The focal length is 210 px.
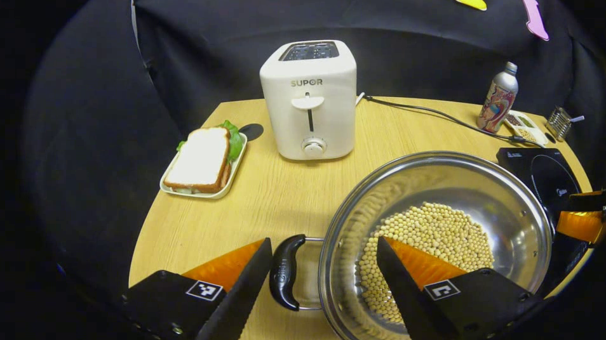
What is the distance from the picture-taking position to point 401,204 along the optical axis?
223 millimetres

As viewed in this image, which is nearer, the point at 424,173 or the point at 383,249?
the point at 383,249

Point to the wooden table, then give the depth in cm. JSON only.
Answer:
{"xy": [279, 193], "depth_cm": 27.6}

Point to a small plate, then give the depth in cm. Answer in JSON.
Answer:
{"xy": [217, 195], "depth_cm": 26.2}

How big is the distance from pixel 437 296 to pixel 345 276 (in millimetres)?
132

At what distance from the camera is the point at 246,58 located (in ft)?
1.475

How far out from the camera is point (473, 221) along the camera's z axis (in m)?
0.191

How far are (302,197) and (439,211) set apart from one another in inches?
7.29

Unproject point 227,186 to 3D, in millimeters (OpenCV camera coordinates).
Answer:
(-105, 26, 269)

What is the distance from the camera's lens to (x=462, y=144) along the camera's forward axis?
0.298 m

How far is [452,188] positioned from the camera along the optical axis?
0.205m

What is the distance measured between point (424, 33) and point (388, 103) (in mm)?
276

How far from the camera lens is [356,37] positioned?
397mm

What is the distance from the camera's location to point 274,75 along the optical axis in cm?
20.5

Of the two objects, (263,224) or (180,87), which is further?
(180,87)

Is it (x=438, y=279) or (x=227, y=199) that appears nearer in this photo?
(x=438, y=279)

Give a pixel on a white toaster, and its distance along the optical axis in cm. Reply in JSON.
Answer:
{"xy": [309, 99], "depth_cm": 21.7}

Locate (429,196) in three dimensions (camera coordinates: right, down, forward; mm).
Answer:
(157, 41, 219)

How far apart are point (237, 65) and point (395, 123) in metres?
0.439

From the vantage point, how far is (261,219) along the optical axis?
0.249 m
